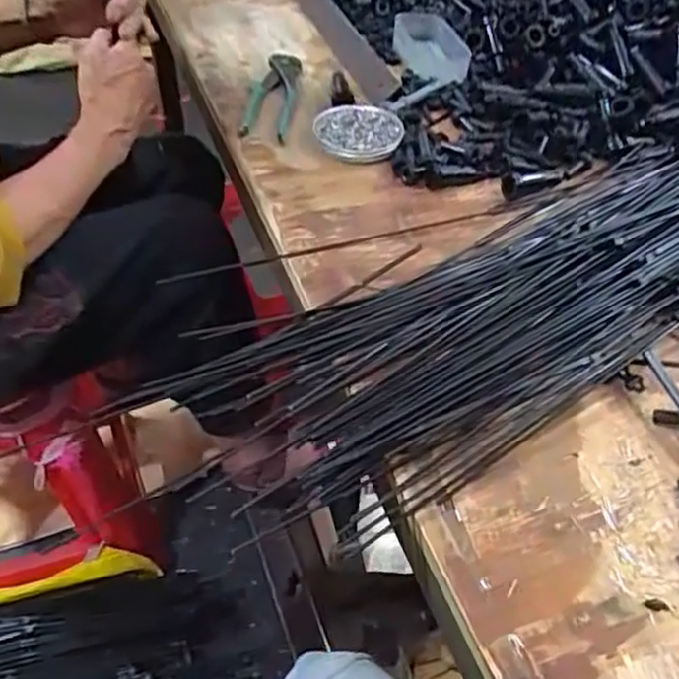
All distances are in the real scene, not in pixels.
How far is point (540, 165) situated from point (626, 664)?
0.488 metres

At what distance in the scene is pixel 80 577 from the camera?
1016 millimetres

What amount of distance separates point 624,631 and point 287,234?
0.409 meters

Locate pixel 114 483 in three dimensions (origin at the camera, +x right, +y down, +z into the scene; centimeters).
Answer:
(-35.2, 23.3, 111.1)

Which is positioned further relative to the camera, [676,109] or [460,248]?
[676,109]

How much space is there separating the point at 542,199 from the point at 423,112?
175 millimetres

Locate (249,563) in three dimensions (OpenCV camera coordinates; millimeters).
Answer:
(-145, 374, 1125)

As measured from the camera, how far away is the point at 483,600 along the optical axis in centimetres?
38.3

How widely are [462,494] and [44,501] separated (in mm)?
1026

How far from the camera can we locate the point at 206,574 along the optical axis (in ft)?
3.744

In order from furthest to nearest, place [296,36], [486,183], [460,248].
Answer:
1. [296,36]
2. [486,183]
3. [460,248]

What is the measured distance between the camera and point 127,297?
2.322 feet

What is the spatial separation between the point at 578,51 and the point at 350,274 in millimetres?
410

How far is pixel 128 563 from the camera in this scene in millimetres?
1041

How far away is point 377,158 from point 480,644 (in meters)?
0.476

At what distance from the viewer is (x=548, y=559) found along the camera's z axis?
1.313ft

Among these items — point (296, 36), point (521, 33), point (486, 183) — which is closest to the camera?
point (486, 183)

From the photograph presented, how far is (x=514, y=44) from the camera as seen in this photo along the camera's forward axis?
2.571 feet

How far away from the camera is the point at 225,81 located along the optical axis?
808 millimetres

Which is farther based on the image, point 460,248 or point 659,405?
point 460,248

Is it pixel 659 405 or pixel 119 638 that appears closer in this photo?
pixel 659 405

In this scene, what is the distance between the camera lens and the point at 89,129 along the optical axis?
741 mm

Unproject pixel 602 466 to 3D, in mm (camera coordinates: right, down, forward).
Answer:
(181, 88, 448)
